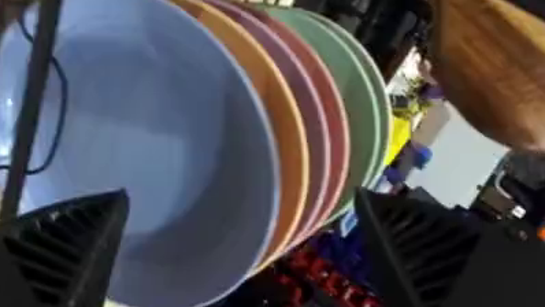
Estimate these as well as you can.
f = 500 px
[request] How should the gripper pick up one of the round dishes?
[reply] Pinch it gently by the rim and draw it away slowly so the others don't shift.
[request] Which one is less deep in the scene, pixel 191,54 or pixel 374,80?
[reply] pixel 191,54
[request] Seen from the camera, which is farther off, the green plate at 359,80 or the point at 499,54?
[reply] the green plate
[request] Work out how far pixel 496,202 is from the camera's viewpoint.
[reply] 419.6 centimeters
[request] Are the camera and the orange plate at 286,148 less than 18 centimeters apart?
[reply] nope
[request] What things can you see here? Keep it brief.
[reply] Colorful plates or bowls, a brown wooden-looking object, black gripper fingers, blurry clutter
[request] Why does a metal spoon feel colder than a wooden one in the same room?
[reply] Metal conducts heat away from your hand faster than wood does.
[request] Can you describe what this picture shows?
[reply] A gripper's black fingers are near a row of overlapping round dishes in different colors, with blurry clutter and a brown wooden-looking object off to the right.
